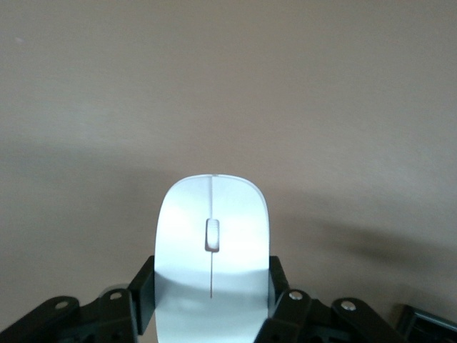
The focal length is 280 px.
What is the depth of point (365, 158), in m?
0.269
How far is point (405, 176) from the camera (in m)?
0.268
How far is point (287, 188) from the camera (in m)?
0.272
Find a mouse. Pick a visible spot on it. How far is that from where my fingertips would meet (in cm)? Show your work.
Where the fingertips would meet: pixel (213, 279), depth ~ 16.4 cm
Mouse: pixel (211, 264), depth ~ 13.2 cm
Ahead = object depth - fingertip depth = 13.2 - 16.4 = -3.2 cm
Right of the fingertips ~ 0.1 cm
Down from the fingertips ~ -2.0 cm
Total distance = sqrt(ahead**2 + right**2 + down**2) = sqrt((-3.2)**2 + 0.1**2 + (-2.0)**2) = 3.8 cm
